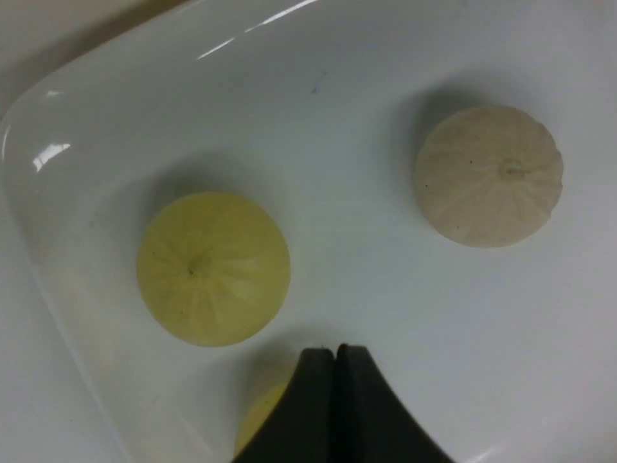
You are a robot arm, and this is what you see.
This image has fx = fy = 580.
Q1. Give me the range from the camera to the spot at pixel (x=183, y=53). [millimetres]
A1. roughly 228 mm

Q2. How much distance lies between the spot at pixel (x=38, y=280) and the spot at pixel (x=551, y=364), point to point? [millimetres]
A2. roughly 209 mm

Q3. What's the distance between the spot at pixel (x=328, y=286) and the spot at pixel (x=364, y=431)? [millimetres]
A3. roughly 149 mm

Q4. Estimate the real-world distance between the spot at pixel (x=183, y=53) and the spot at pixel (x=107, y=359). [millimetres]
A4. roughly 125 mm

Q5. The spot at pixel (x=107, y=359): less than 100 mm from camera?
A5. no

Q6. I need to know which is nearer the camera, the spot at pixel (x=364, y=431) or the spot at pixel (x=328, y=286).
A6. the spot at pixel (x=364, y=431)

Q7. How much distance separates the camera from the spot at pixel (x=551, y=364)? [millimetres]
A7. roughly 235 mm

